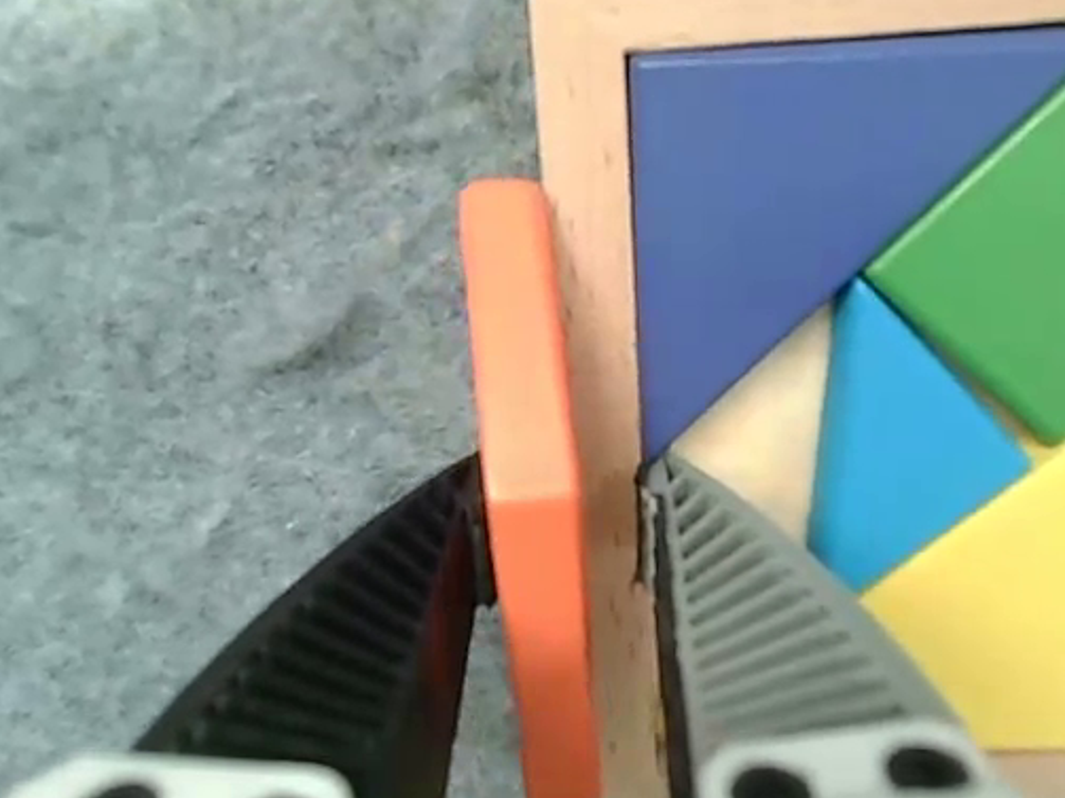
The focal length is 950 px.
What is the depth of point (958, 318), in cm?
10.9
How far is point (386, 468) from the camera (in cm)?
12.7
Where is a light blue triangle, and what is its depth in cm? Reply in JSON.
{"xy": [909, 439], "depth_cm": 11.4}
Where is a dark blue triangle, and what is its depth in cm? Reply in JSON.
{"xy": [782, 176], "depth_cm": 10.6}
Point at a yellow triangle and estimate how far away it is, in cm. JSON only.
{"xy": [1057, 600], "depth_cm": 12.2}
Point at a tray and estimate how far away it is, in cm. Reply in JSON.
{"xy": [581, 89], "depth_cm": 10.4}
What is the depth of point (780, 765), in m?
0.076
